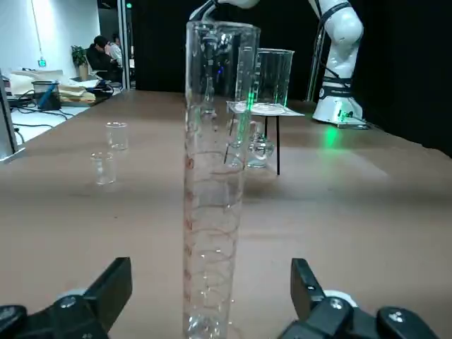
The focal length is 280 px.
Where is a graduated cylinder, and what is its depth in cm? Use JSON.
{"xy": [214, 176], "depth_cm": 14.0}
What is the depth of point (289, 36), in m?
1.583
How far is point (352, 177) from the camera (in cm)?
60.4
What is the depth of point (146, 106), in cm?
120.3
